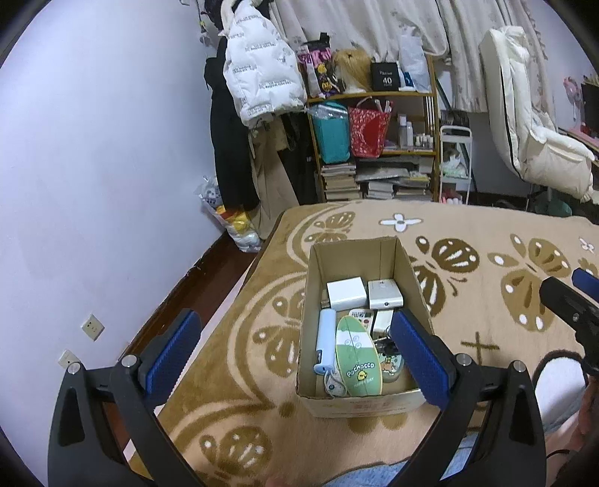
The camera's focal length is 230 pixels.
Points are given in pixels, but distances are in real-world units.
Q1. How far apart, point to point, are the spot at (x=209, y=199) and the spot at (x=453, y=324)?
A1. I'd say 113.5 centimetres.

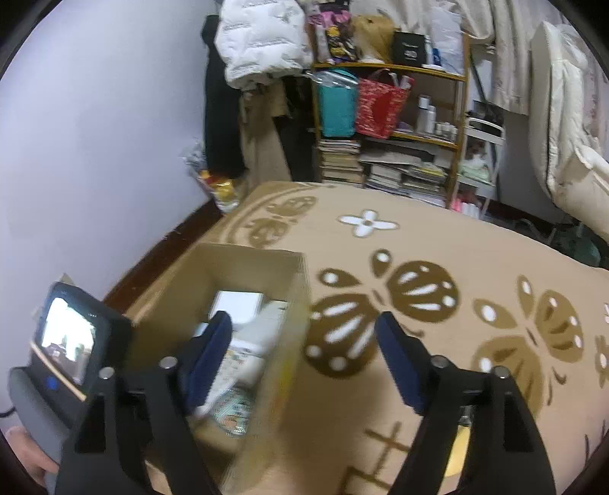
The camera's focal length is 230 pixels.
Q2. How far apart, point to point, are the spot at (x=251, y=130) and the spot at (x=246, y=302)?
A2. I'd say 92.8 centimetres.

